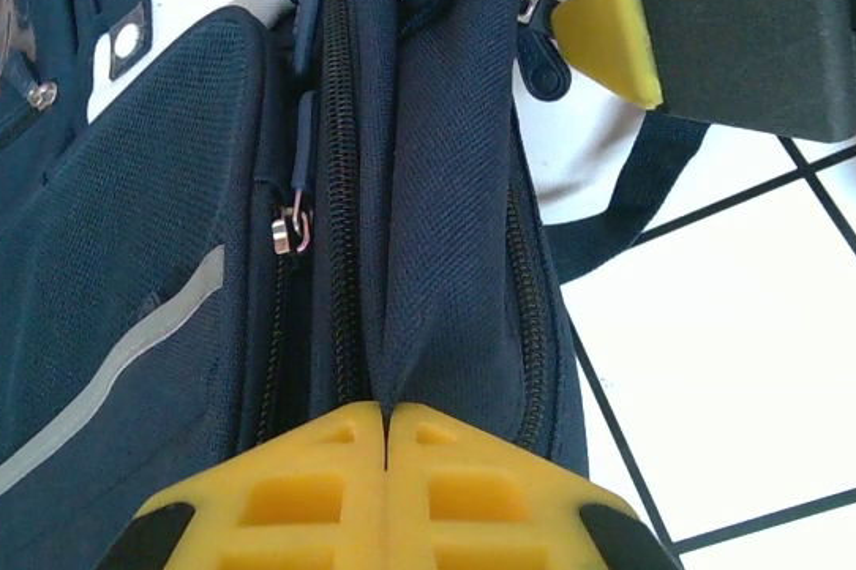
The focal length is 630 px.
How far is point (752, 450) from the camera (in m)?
0.21
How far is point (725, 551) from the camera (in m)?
0.20
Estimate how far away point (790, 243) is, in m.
0.22
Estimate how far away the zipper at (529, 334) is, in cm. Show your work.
True span ≈ 4.0 cm
Opposite edges: (523, 227), (535, 441)
Span in pixels = √((535 - 523)² + (441 - 227)²) = 214 px
Depth = focal length · true span / span in pixels = 630 · 4.0 / 214 = 11.8 cm
